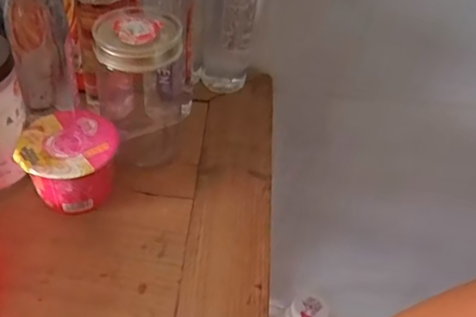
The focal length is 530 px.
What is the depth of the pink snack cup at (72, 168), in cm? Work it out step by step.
Opposite edges: (12, 155), (115, 155)
Real size ≈ 10.5 cm
Size in the image = 115 - 12 = 103 px
Distance = focal length × real size / size in the image = 530 × 10.5 / 103 = 54.0 cm
